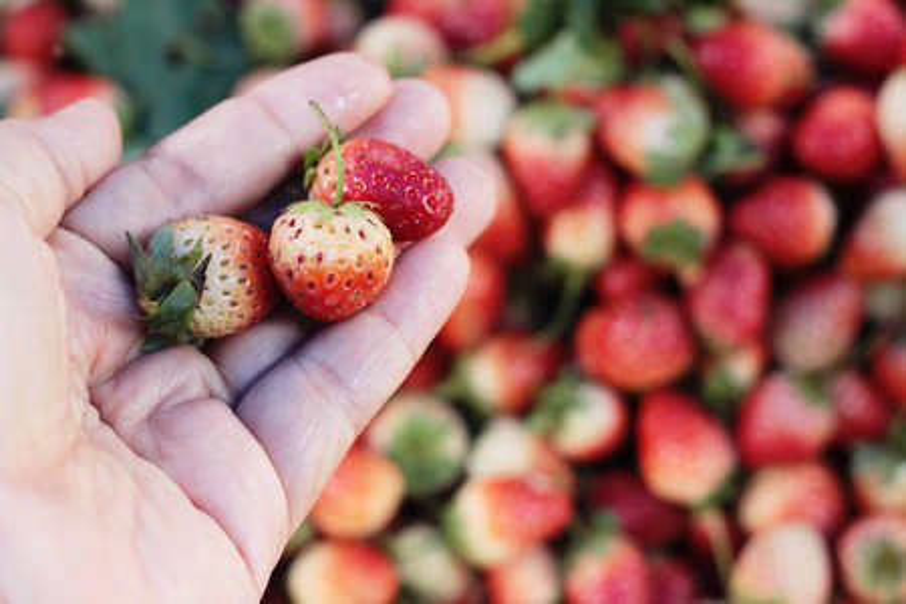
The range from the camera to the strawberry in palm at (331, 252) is 316 mm.
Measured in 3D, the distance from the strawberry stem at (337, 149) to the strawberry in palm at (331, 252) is 22 mm.
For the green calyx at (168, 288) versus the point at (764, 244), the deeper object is the point at (764, 244).
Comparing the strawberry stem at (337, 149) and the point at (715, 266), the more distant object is the point at (715, 266).
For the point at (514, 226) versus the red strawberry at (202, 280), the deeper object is the point at (514, 226).
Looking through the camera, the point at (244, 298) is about 324 mm away.
